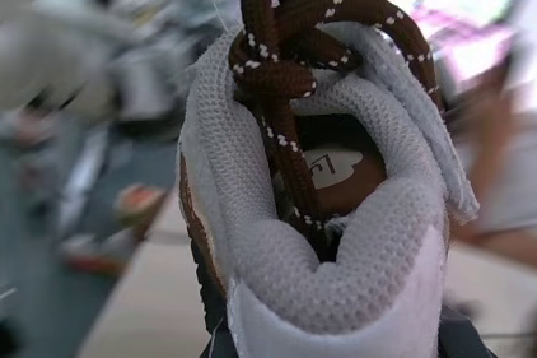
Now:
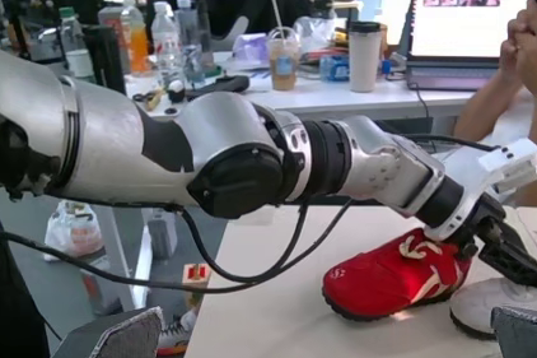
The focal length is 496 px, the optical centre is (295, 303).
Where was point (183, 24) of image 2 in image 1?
out of view
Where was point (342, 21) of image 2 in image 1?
hidden
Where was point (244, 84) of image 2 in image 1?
hidden
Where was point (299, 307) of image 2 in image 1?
hidden
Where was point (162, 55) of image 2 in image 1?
out of view
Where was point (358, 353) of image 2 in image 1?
hidden
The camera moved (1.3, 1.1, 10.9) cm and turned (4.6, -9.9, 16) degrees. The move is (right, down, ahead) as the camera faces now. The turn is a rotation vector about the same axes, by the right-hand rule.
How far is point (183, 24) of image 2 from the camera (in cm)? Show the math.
In image 1: out of view, so can't triangulate
Estimated depth ≈ 125.1 cm
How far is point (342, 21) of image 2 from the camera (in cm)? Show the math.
In image 1: hidden, so can't triangulate
Estimated depth ≈ 155.5 cm
